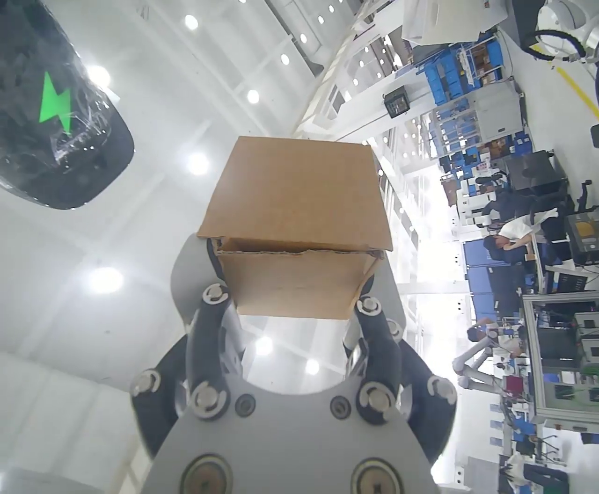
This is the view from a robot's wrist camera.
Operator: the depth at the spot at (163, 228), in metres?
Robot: 5.407 m
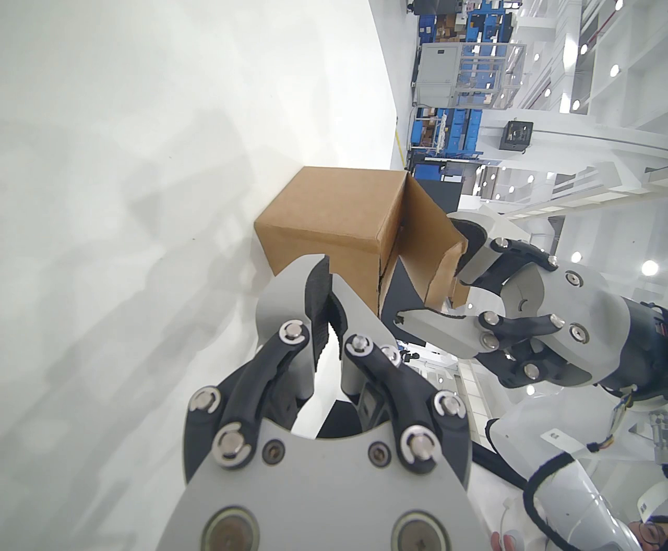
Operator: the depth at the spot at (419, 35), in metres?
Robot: 4.843 m
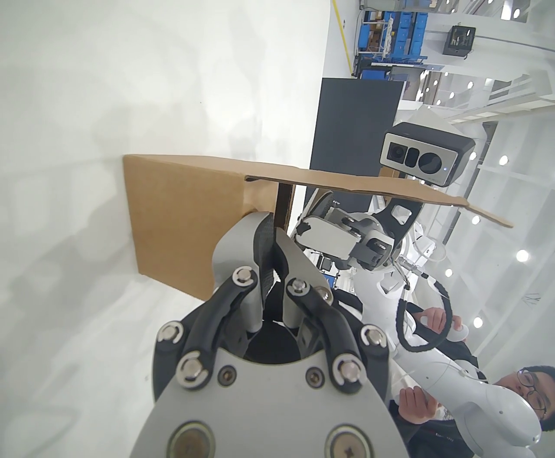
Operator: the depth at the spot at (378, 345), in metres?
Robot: 0.070 m
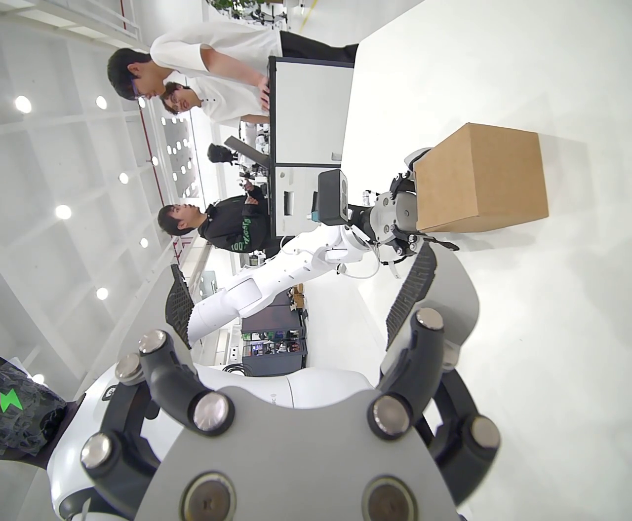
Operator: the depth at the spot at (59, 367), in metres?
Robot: 4.084 m
